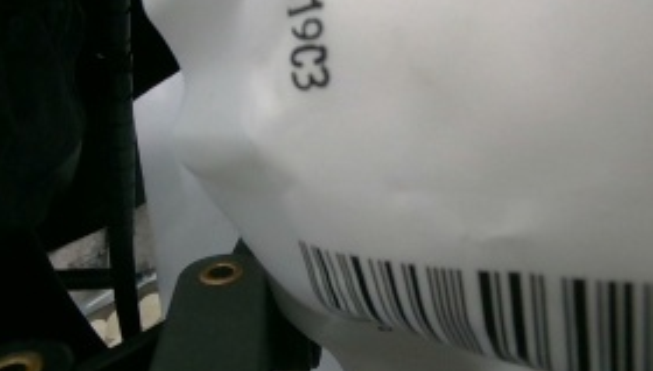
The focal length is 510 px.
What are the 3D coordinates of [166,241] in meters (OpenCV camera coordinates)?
(-0.083, 0.029, 0.275)

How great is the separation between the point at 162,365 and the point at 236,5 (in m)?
0.049

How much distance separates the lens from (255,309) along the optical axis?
0.082 metres

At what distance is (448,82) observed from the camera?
0.167ft

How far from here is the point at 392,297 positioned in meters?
0.064

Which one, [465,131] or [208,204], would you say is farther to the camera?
[208,204]

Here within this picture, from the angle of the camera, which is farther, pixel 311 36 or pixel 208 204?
pixel 208 204

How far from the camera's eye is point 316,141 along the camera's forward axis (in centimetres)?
6.0

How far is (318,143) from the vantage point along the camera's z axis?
0.060 meters

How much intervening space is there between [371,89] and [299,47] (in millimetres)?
10

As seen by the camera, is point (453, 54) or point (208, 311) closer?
point (453, 54)

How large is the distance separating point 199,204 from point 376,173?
0.763ft

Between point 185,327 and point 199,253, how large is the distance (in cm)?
18.4

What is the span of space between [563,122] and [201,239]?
0.233 m

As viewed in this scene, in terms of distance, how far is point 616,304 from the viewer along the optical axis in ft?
0.165

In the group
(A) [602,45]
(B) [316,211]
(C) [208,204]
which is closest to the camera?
(A) [602,45]

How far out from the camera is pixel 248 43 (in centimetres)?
6.5

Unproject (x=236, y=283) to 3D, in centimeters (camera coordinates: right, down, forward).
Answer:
(-1.5, 1.7, 8.8)

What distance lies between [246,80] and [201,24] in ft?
0.037

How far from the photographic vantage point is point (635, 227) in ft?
0.151

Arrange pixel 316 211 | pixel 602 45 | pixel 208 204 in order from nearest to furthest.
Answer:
pixel 602 45
pixel 316 211
pixel 208 204

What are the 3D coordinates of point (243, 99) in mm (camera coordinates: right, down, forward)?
(-10, -11, 66)

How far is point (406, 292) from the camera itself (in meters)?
0.062
